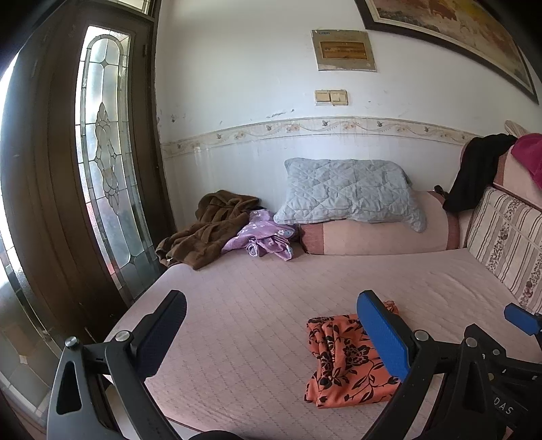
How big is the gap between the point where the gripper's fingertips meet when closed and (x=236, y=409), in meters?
0.354

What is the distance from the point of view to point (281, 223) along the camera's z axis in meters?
0.844

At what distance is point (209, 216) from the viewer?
1.130 metres

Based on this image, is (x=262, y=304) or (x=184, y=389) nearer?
(x=184, y=389)

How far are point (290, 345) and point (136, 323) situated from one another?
1.610 ft

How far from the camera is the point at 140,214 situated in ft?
3.384

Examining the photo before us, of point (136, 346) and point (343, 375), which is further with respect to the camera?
point (343, 375)

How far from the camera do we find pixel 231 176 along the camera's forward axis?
118.2 centimetres

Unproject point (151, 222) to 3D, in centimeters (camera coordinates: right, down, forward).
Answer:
(-72.2, -6.5, 111.9)

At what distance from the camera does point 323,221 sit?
84.4 centimetres

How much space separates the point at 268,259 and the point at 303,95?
0.858m

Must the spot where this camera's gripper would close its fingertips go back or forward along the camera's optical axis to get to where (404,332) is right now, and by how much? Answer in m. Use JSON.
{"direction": "back", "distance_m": 0.062}

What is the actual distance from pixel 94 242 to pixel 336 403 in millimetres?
1052

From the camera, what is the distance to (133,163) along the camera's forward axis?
3.058ft

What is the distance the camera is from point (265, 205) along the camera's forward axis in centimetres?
120.0

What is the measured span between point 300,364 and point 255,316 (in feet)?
0.664

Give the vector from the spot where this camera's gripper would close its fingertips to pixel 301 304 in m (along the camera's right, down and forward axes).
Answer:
(0.094, 0.177, 0.451)

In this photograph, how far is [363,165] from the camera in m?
0.871

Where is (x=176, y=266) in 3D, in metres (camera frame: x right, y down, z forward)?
(-0.414, 0.148, 0.852)

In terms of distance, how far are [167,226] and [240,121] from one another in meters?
0.812

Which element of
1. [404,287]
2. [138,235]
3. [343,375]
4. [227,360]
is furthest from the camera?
[138,235]

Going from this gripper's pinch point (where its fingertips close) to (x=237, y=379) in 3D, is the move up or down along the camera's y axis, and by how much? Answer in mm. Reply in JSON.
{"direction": "down", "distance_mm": 280}

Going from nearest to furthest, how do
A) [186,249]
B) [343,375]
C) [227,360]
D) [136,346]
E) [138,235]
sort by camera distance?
[136,346] < [343,375] < [227,360] < [186,249] < [138,235]

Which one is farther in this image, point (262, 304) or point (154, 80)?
point (154, 80)

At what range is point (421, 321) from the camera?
0.422 meters

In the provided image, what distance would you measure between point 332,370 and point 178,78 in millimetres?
1586

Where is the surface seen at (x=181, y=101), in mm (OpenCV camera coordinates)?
(-564, -846, 1041)
